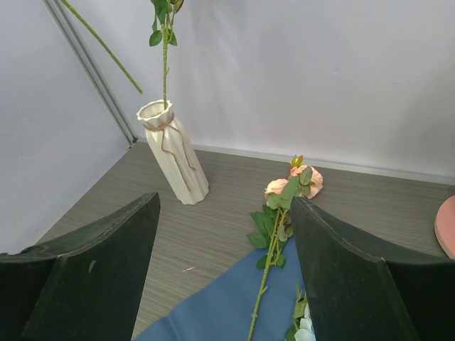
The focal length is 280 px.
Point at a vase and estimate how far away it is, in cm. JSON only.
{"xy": [169, 143], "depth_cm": 53.5}
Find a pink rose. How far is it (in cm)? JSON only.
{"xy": [316, 177], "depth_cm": 55.3}
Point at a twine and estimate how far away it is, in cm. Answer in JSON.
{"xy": [161, 127], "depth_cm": 51.7}
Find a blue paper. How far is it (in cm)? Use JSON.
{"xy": [215, 314], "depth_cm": 45.5}
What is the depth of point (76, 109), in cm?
79.3
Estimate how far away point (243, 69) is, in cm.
60.1
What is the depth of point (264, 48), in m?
0.55
